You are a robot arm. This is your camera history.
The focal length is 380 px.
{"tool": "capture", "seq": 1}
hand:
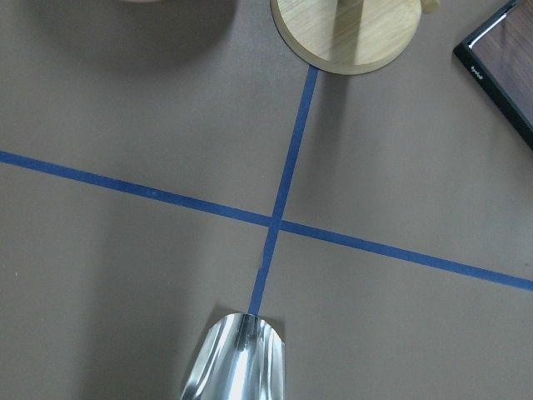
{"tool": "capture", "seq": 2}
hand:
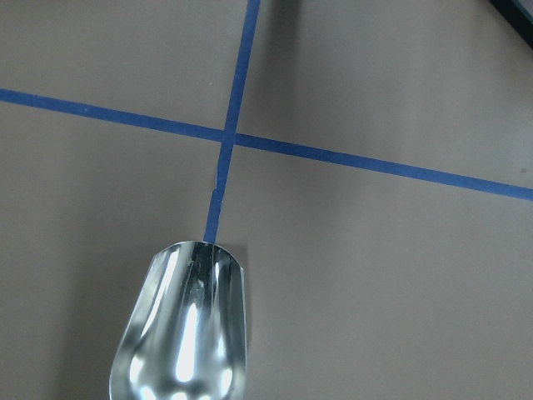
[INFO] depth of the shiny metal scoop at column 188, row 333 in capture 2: 11.4 inches
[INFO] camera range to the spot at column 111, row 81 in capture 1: 14.3 inches
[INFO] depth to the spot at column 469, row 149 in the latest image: 13.1 inches
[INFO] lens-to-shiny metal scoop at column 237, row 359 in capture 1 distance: 13.6 inches
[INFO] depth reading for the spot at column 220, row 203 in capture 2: 12.6 inches
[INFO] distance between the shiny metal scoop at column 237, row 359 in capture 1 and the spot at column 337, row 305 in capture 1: 4.2 inches
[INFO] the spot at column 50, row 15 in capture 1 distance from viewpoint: 14.2 inches
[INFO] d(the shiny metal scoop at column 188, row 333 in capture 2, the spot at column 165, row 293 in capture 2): 1.4 inches
